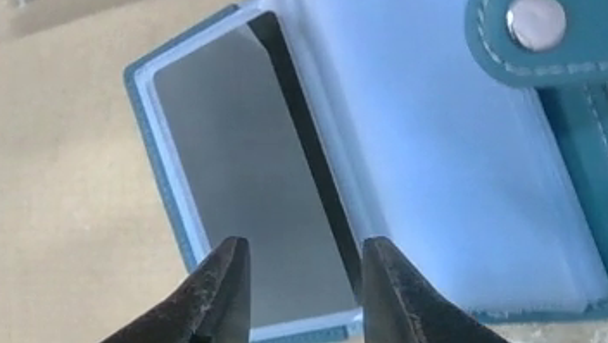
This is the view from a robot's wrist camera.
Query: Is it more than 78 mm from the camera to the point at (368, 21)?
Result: yes
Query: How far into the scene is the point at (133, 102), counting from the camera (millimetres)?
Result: 250
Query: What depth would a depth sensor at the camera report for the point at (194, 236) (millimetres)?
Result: 243
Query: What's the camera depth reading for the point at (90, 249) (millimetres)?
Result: 293
